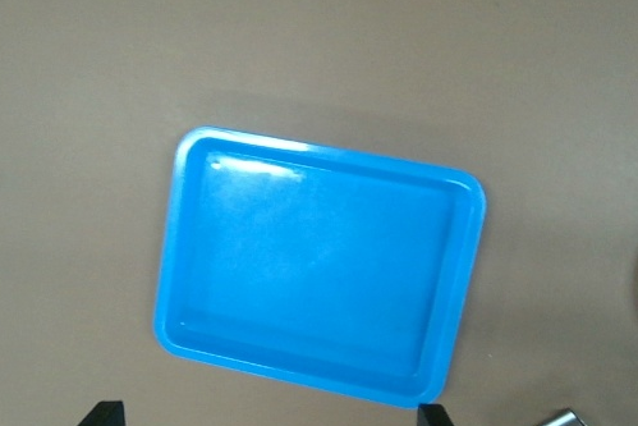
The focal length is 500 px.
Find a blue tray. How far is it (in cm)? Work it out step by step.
Position in the image: (316, 262)
Edges: (165, 239), (464, 294)
Size in the image = √((464 - 165)² + (294 - 239)²) = 304 px
Actual size ≈ 33.2 cm
Depth = focal length × actual size / size in the image = 500 × 33.2 / 304 = 54.6 cm
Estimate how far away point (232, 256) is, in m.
0.575
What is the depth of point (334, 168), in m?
0.541
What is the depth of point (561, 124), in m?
0.515
